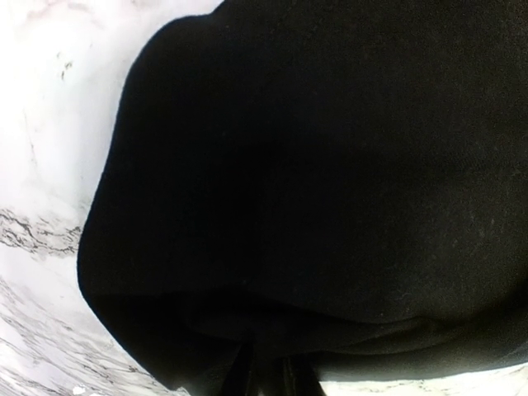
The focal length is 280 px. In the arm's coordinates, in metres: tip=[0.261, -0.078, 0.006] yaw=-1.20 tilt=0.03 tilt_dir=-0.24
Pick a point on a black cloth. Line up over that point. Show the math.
Black cloth: at (310, 195)
Where the gripper would land: (271, 348)
Offset right in the image: about 0.010 m
Offset up in the image: about 0.059 m
Image right, in the arm's axes = (cos(yaw), sin(yaw)) = (cos(-1.20), sin(-1.20)) = (0.362, -0.932)
Image up, in the arm's axes = (-sin(yaw), cos(yaw)) = (0.932, 0.362)
Move = offset right * image right + offset up * image up = 0.010 * (0.362, -0.932) + 0.059 * (0.932, 0.362) = (0.059, 0.012) m
Target = tip + move = (0.261, -0.078) + (0.059, 0.012) = (0.320, -0.066) m
Distance to move = sqrt(0.059^2 + 0.012^2) = 0.060 m
Lined up to begin with (within 0.02 m)? 0.060 >= 0.02, so no
